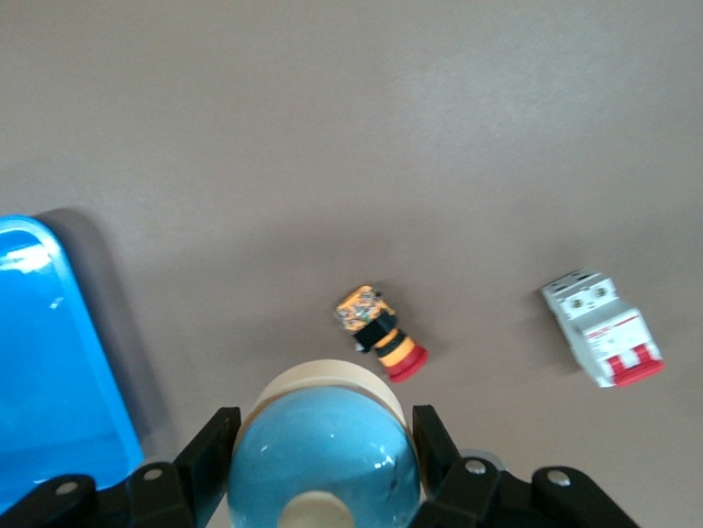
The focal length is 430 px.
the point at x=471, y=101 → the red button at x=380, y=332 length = 7.3 in
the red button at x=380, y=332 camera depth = 12.9 in
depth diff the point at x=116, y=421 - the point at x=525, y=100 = 2.2 in
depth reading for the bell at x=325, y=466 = 4.5 in
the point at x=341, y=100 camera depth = 12.6 in
